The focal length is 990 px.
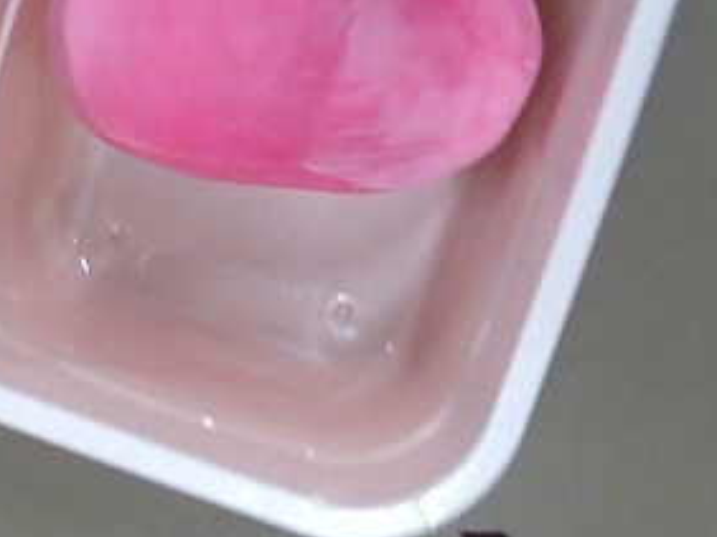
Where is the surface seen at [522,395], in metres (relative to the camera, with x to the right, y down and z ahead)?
(0.052, 0.041, 0.329)

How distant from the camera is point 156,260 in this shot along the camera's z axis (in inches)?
17.93

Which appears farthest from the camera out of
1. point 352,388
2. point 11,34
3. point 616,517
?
point 616,517

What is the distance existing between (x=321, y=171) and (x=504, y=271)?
0.272 feet

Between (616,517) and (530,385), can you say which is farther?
(616,517)

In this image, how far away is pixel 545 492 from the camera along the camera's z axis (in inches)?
19.03

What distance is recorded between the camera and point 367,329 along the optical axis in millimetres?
463

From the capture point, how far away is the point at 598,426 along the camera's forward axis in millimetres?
482

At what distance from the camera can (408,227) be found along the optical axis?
0.463 m

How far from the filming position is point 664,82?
47.2 cm

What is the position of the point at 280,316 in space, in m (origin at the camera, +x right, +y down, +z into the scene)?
(-0.037, 0.022, 0.459)

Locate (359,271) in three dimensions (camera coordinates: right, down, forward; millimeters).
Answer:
(0, 1, 461)

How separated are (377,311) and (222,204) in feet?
0.287

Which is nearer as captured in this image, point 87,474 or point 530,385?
point 530,385

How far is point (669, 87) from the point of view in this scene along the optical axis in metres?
0.472

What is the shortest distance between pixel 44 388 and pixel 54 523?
0.157 metres

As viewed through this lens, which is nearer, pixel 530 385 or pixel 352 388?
pixel 530 385

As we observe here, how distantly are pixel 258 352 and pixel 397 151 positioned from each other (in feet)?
0.490

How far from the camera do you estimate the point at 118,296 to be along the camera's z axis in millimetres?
456

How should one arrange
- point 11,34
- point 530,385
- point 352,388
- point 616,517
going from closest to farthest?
point 530,385 < point 11,34 < point 352,388 < point 616,517

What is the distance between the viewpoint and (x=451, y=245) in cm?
46.1

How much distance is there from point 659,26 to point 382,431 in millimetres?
186

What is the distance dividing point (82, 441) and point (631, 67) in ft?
0.729
